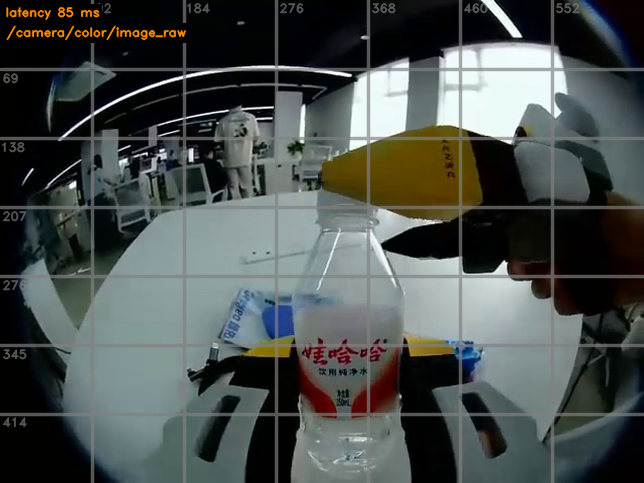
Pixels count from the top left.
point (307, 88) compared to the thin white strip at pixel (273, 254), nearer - the thin white strip at pixel (273, 254)
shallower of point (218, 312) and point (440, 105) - point (218, 312)
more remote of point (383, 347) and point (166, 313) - point (166, 313)
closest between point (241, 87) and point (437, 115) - point (437, 115)
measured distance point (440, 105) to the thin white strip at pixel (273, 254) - 2.90 meters
